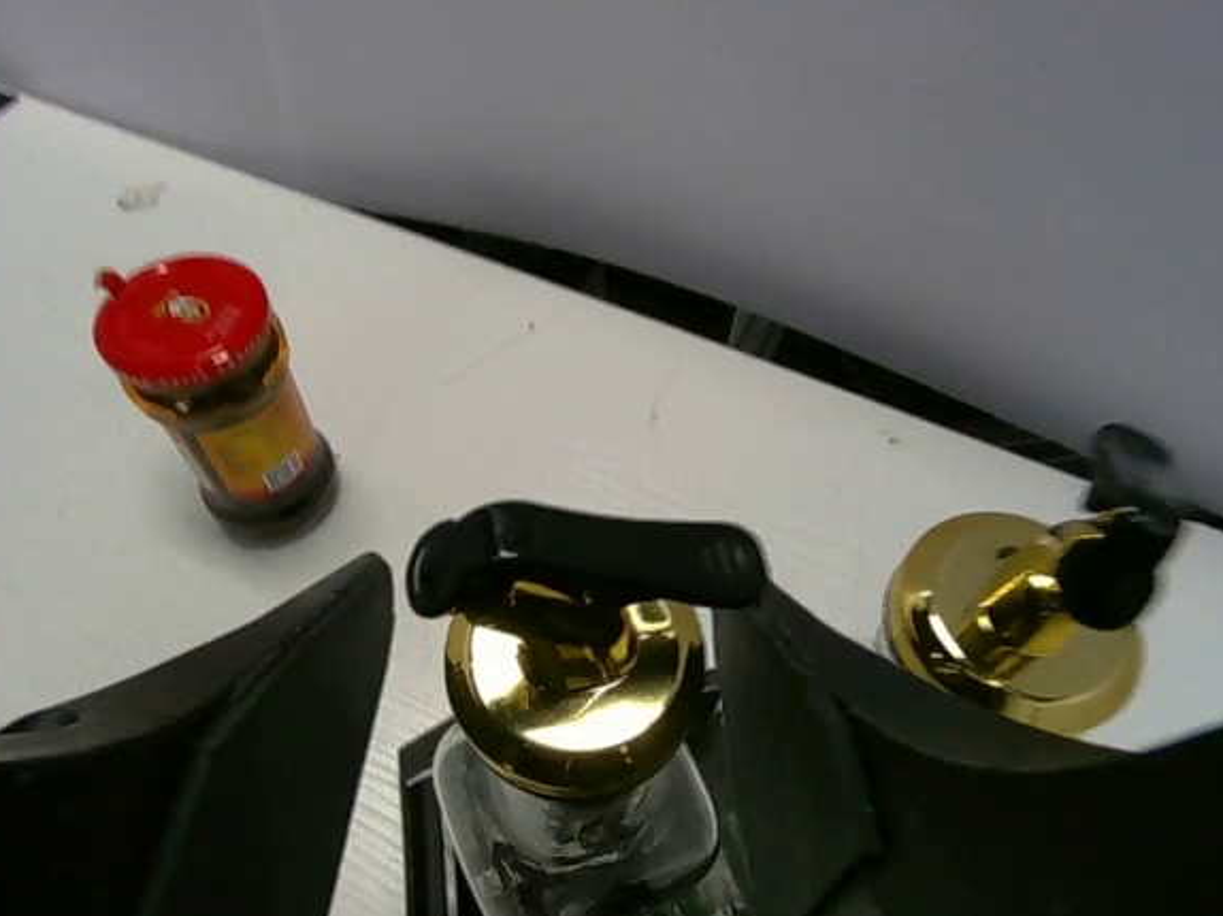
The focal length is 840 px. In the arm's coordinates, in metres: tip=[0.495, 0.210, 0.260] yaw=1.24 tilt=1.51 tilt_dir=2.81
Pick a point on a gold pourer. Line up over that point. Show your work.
Gold pourer: pixel (574, 652)
Where the gripper would land: (559, 861)
Offset right in the picture ≈ 0.004 m
Offset up in the picture ≈ -0.030 m (measured in the arm's xy plane; from this camera angle, the point appears above the landing spot)
Picture right, in the arm's axes = (cos(yaw), sin(yaw)) = (cos(1.24), sin(1.24)) = (0.325, 0.946)
Picture up, in the arm's axes = (-sin(yaw), cos(yaw)) = (-0.946, 0.325)
Move = offset right × picture right + offset up × picture up = 0.004 × (0.325, 0.946) + (-0.030) × (-0.946, 0.325) = (0.030, -0.006) m
New position = tip + move = (0.495, 0.210) + (0.030, -0.006) = (0.525, 0.204) m
Length of the move = √(0.030² + (-0.006)²) = 0.031 m
Lined up before the move (within 0.02 m)? 0.031 ≥ 0.02, so no
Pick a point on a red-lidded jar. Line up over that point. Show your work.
Red-lidded jar: pixel (190, 333)
Where the gripper would land: (559, 861)
Offset right in the picture ≈ -0.142 m
Offset up in the picture ≈ 0.155 m
Picture right, in the arm's axes = (cos(yaw), sin(yaw)) = (cos(1.24), sin(1.24)) = (0.325, 0.946)
Picture up, in the arm's axes = (-sin(yaw), cos(yaw)) = (-0.946, 0.325)
Move = offset right × picture right + offset up × picture up = -0.142 × (0.325, 0.946) + 0.155 × (-0.946, 0.325) = (-0.193, -0.084) m
New position = tip + move = (0.495, 0.210) + (-0.193, -0.084) = (0.302, 0.126) m
Length of the move = √((-0.193)² + (-0.084)²) = 0.210 m
Lined up before the move (within 0.02 m)? 0.210 ≥ 0.02, so no
